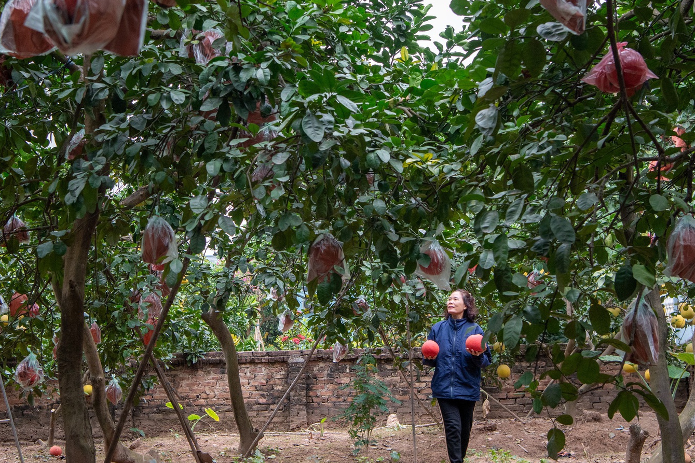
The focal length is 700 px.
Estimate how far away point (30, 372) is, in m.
5.266
